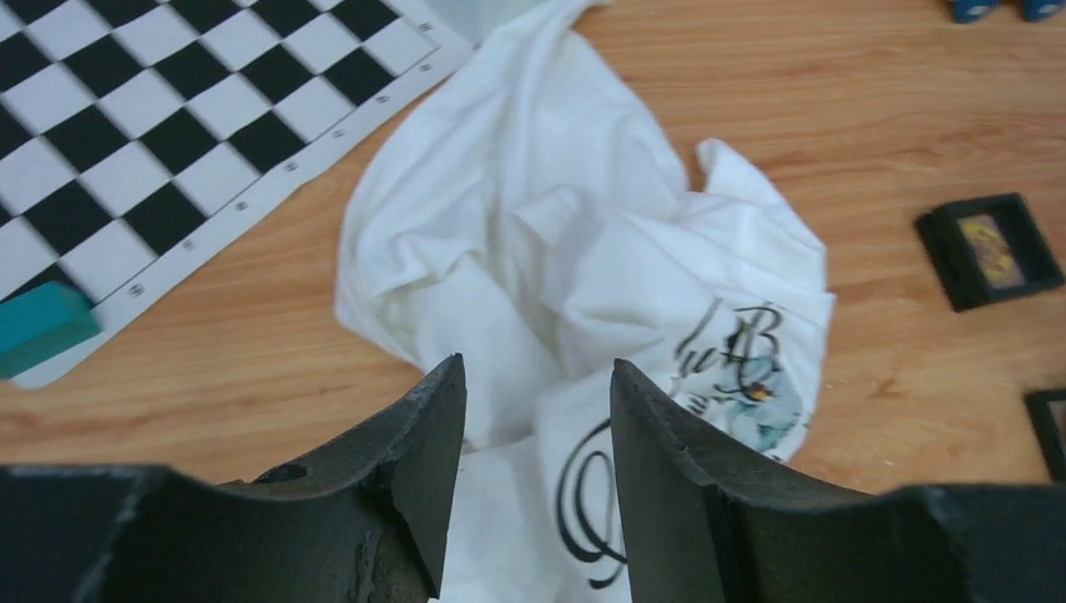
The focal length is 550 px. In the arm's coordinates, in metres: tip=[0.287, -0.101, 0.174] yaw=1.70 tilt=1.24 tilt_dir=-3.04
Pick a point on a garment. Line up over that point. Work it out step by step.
Garment: at (542, 258)
Where the gripper would land: (516, 430)
Gap right in the picture ≈ 0.009 m
Gap up in the picture ≈ 0.079 m
Picture right, in the arm's axes = (cos(yaw), sin(yaw)) = (cos(1.70), sin(1.70)) = (-0.129, 0.992)
Picture up, in the arm's axes = (-sin(yaw), cos(yaw)) = (-0.992, -0.129)
Move = gap right × picture right + gap up × picture up = 0.009 × (-0.129, 0.992) + 0.079 × (-0.992, -0.129) = (-0.080, -0.001) m
Goal = tip + move = (0.287, -0.101) + (-0.080, -0.001) = (0.207, -0.102) m
Distance to move = √((-0.080)² + (-0.001)²) = 0.080 m
Lined up to begin with (within 0.02 m)? 0.080 ≥ 0.02, so no
